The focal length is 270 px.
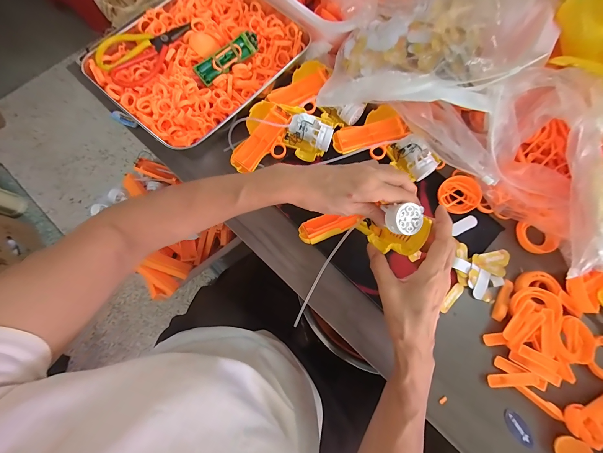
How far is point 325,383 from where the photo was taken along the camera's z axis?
1.468ft

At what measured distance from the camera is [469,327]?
37.1 centimetres

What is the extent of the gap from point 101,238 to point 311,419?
352mm

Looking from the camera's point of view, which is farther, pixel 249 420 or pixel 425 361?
pixel 425 361

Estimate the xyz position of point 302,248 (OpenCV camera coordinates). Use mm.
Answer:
(2, 33, 394)

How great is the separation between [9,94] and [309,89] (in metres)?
1.658

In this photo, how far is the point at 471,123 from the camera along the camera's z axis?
448 millimetres

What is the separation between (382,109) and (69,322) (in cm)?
47.3

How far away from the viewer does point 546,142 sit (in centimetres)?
40.5

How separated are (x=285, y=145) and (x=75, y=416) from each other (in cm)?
36.6

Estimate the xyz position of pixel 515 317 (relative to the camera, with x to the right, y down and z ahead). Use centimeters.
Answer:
(29.0, 12.4, 35.9)

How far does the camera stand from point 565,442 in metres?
0.328

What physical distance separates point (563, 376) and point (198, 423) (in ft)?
1.458

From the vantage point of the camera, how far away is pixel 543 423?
33.9cm

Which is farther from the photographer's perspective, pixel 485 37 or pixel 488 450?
pixel 485 37

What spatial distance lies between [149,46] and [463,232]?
0.576 m

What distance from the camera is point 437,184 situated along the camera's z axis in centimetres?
42.0

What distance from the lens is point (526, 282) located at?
1.231 feet

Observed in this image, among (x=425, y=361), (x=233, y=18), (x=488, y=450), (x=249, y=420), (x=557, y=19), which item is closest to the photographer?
(x=249, y=420)

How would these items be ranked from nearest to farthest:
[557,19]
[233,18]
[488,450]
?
1. [488,450]
2. [557,19]
3. [233,18]

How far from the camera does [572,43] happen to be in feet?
1.262

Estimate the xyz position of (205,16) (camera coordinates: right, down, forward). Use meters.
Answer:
(-0.167, -0.364, 0.462)
